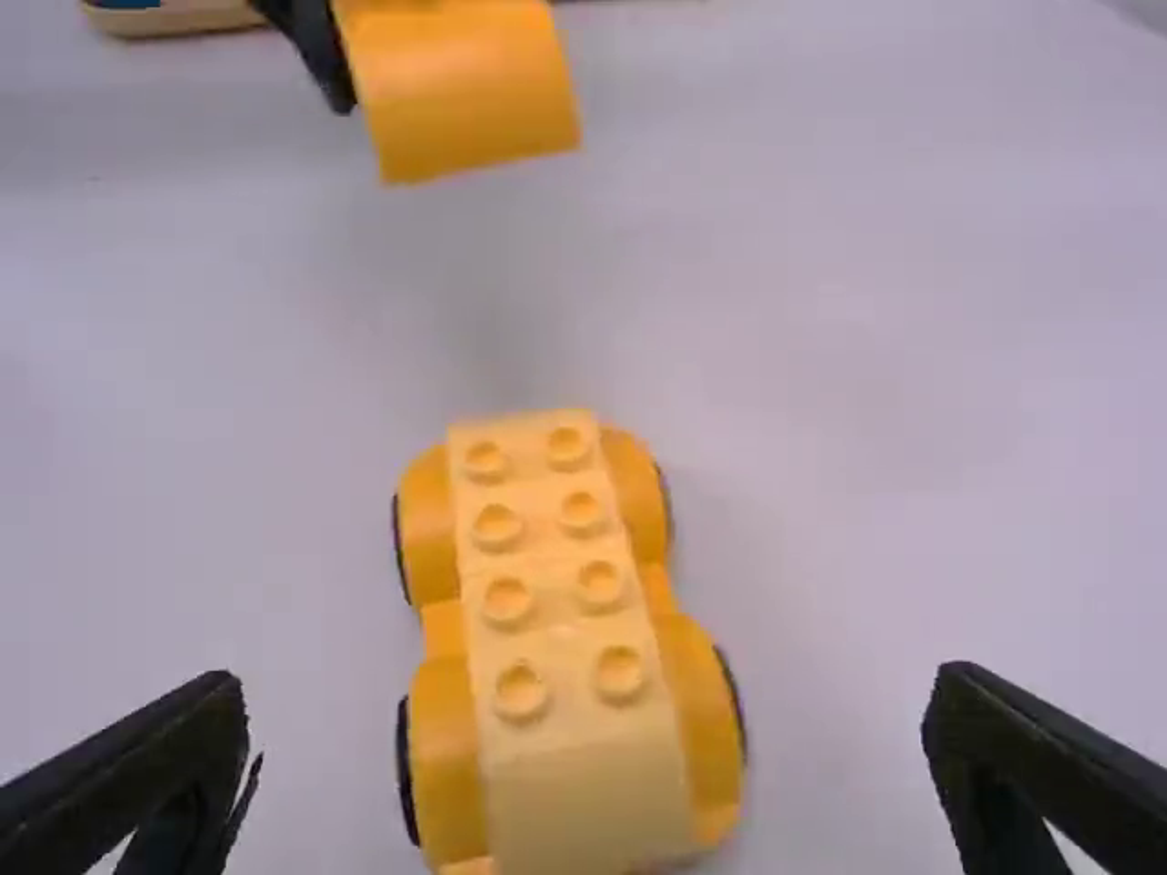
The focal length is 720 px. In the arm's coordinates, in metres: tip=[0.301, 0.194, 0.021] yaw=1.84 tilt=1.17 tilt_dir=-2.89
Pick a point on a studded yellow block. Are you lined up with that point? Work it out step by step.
Studded yellow block: at (589, 761)
Spot straight below the gripper: (586, 765)
Error right in the picture ≈ 0.000 m
Error up in the picture ≈ 0.001 m
Picture right, in the arm's axes = (cos(yaw), sin(yaw)) = (cos(1.84), sin(1.84)) = (-0.266, 0.964)
Picture up, in the arm's axes = (-sin(yaw), cos(yaw)) = (-0.964, -0.266)
Move = error right · picture right + error up · picture up = 0.000 · (-0.266, 0.964) + 0.001 · (-0.964, -0.266) = (-0.001, 0.000) m
New position = tip + move = (0.301, 0.194) + (-0.001, 0.000) = (0.300, 0.194) m
Distance to move = √((-0.001)² + 0.000²) = 0.001 m
Lined up (within 0.02 m)? 0.001 < 0.02, so yes
